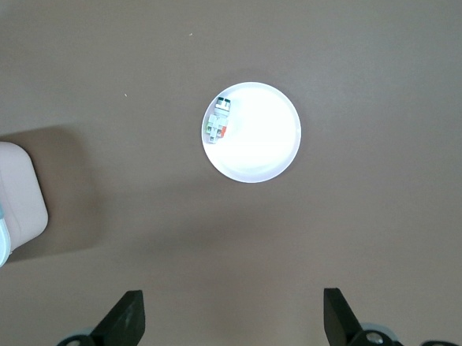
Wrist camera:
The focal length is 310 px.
- Which side of the fingers is the plate @ (258,146) on, and how far over? (in centimeters) Reply in plain English.
- Roughly 2.2 cm right for the plate @ (258,146).
- camera to the plate @ (258,146) distance pls
(in centimeters) Reply in plain English.
- About 58.4 cm from the camera.
